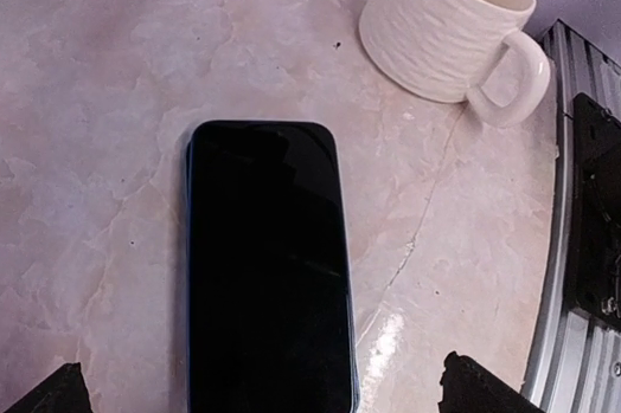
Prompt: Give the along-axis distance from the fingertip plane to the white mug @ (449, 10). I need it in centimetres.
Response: 15.6 centimetres from the fingertips.

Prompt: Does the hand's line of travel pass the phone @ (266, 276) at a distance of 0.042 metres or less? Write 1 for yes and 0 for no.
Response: 1

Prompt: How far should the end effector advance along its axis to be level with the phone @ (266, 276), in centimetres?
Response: 8.3 centimetres forward.

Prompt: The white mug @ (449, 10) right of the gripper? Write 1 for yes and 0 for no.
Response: 1

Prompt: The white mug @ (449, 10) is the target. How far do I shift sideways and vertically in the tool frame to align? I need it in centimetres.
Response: Move 10.2 centimetres right and 8.3 centimetres up.

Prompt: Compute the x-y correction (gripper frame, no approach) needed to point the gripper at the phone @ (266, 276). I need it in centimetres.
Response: Shift 0.2 centimetres right and 3.1 centimetres down.

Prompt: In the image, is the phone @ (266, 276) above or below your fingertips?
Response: In the image, the phone @ (266, 276) is above the fingertips.

